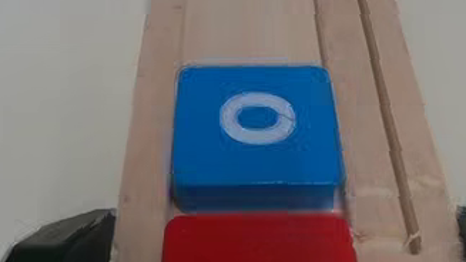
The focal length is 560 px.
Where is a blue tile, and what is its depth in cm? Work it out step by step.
Pixel: (257, 141)
Endpoints: (175, 139), (339, 136)
Span in pixels = √((339 - 175)² + (139 - 136)²) = 164 px
Physical span ≈ 3.1 cm
Distance = focal length · physical span / span in pixels = 560 · 3.1 / 164 = 10.6 cm
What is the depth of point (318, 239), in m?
0.09
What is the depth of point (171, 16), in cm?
14.0
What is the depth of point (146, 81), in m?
0.13
